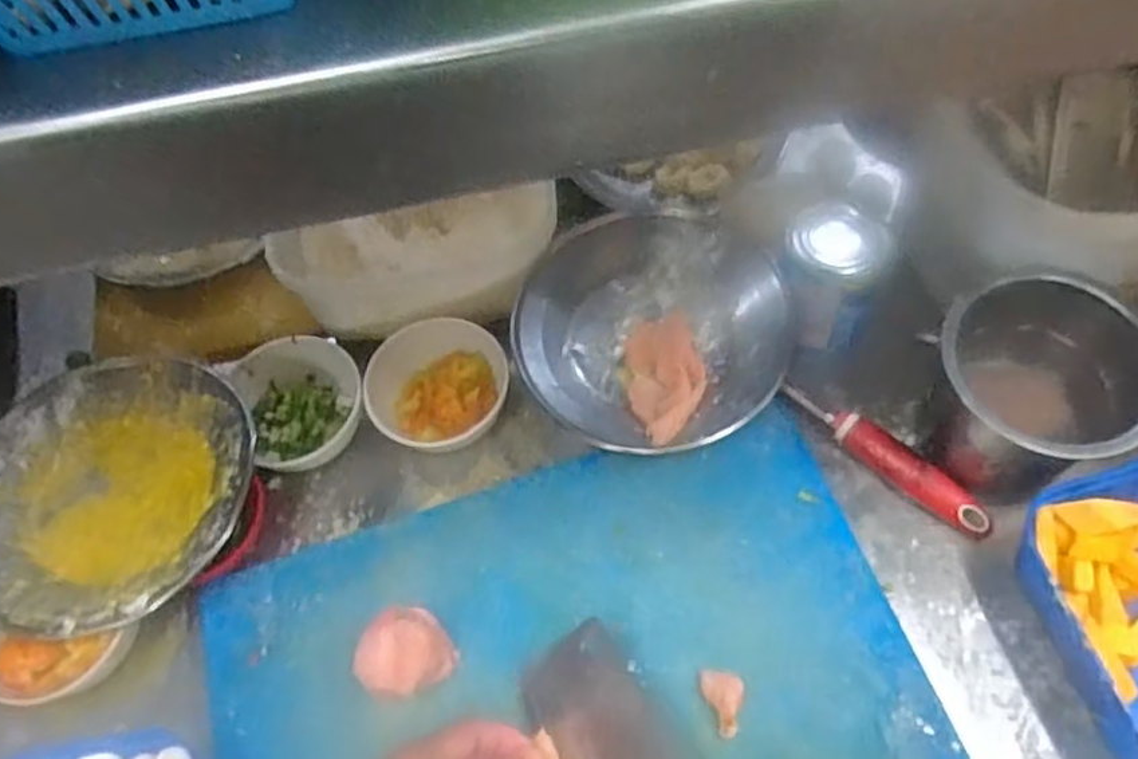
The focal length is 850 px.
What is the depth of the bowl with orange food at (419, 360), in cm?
66.2
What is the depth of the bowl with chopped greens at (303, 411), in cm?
67.1
